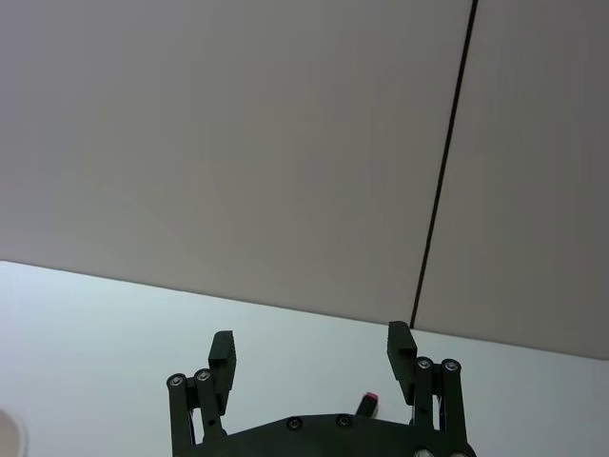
Is the surface at x=296, y=207 farther from the camera than the surface at x=571, y=109, or is it the other way around? Probably the surface at x=296, y=207.
Need depth of the surface at x=481, y=358 from the camera. In mm, please. Somewhere near 373 millimeters.
What's the camera depth reading for the surface at x=492, y=223 (mm)? It's roughly 338 millimeters from the lens.
I'd like the distance from the camera to the surface at x=354, y=48. In mm, please. About 304 millimeters.
am i right that the surface at x=283, y=161 is further from camera than the surface at x=486, y=130
Return a boolean. True
Straight-line distance, the surface at x=296, y=207 to the surface at x=354, y=48 (mm)? Somewhere around 155 millimeters.
